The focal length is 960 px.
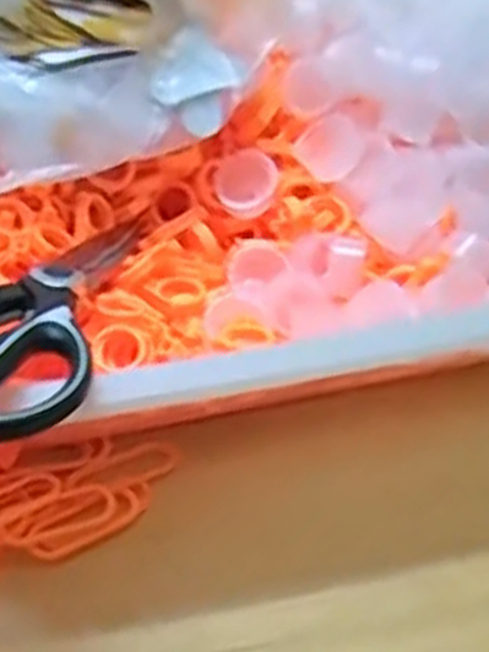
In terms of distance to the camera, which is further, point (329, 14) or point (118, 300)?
point (329, 14)

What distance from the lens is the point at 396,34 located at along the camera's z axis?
1.620ft

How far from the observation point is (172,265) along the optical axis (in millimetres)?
461

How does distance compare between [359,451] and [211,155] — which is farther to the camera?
[211,155]

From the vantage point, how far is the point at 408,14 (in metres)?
0.499

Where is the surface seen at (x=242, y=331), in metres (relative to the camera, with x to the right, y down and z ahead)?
(-0.002, 0.003, 0.419)

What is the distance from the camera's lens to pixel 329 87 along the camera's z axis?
505 millimetres

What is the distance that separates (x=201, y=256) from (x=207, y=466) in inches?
4.00

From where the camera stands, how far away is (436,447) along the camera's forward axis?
45.1cm

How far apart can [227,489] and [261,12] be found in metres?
0.222

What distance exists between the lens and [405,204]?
0.473 m

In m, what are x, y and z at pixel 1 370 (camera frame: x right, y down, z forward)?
(-0.086, 0.016, 0.333)

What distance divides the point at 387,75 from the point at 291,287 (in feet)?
0.405

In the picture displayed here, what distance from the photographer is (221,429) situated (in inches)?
17.54

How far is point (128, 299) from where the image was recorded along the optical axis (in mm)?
433

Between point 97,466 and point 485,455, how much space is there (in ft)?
0.582

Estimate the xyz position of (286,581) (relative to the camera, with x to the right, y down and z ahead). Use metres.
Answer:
(0.019, 0.115, 0.425)

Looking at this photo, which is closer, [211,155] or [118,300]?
[118,300]

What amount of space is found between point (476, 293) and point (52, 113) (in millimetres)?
201

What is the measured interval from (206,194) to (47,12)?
0.366 feet

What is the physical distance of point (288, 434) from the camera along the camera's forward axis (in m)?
0.448
